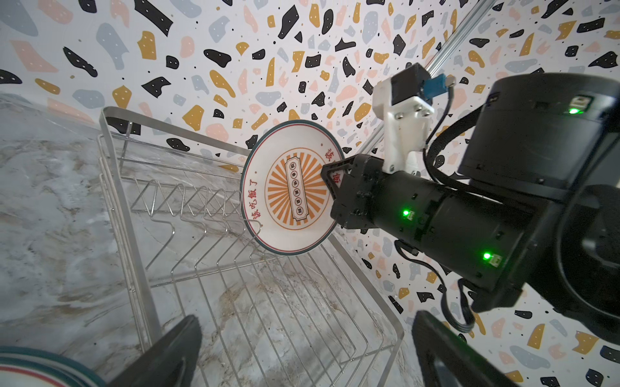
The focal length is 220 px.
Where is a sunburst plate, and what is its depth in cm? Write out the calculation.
Location: (291, 194)
Opposite edges: (281, 253), (298, 120)
Size in the image = √((298 - 281)² + (253 - 120)²) = 134 px
Actual size ≈ 18.0 cm
Depth = focal length · actual size / size in the image = 220 · 18.0 / 134 = 29.6 cm
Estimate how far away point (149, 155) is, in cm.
41.7
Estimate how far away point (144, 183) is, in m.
0.362
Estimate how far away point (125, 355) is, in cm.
20.5
